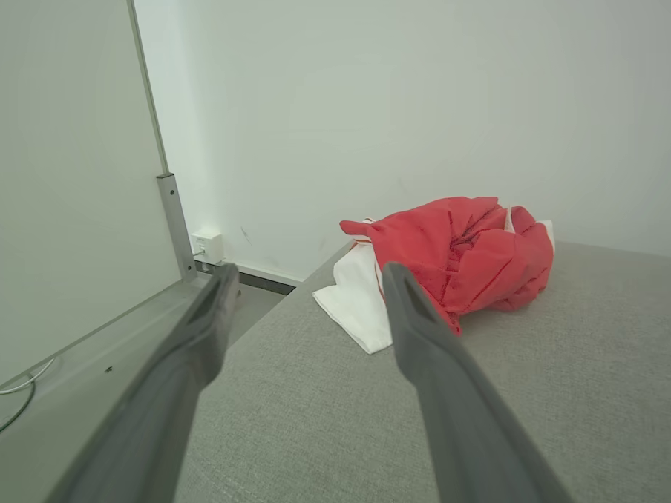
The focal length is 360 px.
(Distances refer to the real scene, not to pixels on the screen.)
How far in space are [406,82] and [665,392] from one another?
2.066 feet

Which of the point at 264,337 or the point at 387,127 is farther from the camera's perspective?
the point at 387,127

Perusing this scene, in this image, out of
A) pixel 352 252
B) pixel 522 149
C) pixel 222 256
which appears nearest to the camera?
pixel 352 252

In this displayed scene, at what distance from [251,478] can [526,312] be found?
0.29m

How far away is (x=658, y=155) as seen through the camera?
58.0cm

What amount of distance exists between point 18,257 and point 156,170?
36.8 cm

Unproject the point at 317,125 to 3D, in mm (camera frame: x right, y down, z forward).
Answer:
(-41, -286, 825)

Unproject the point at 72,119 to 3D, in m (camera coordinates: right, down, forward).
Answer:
(-0.543, -0.275, 0.696)

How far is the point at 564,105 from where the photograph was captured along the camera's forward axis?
61.4cm

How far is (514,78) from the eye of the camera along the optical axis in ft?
2.08

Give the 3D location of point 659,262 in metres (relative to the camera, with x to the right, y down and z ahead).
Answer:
(0.380, 0.014, 0.432)

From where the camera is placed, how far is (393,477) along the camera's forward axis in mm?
231

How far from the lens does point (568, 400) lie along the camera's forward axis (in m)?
0.27

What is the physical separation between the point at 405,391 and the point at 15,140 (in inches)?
31.43

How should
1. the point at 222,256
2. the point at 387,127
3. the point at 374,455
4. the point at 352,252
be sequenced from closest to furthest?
the point at 374,455, the point at 352,252, the point at 387,127, the point at 222,256

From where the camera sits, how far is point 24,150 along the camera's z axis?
627 millimetres

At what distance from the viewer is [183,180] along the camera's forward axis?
3.548 feet

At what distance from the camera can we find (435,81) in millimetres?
689

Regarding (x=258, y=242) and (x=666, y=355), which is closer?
(x=666, y=355)

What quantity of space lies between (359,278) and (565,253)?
0.890 feet

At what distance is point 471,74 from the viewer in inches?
25.96

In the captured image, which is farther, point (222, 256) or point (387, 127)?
point (222, 256)

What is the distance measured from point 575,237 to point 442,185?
0.25 meters
